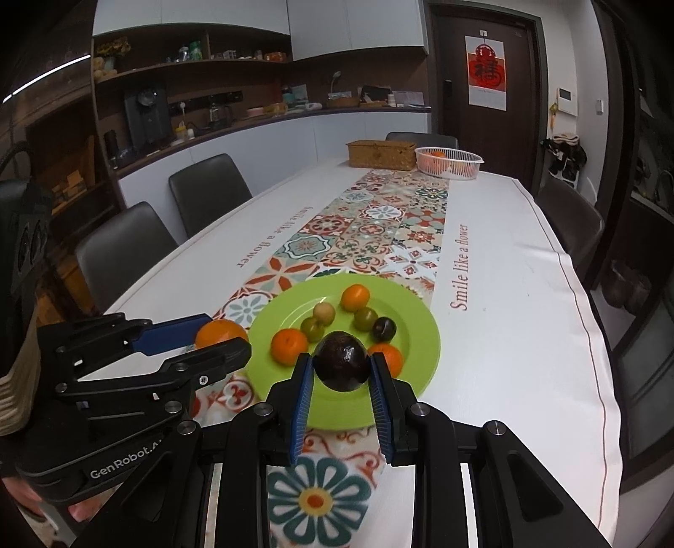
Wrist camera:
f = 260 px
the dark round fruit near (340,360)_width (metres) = 0.025
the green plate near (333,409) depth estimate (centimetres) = 22.2
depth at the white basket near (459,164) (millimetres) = 743
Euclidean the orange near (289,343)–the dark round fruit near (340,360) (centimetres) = 16.3
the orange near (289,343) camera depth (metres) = 0.261
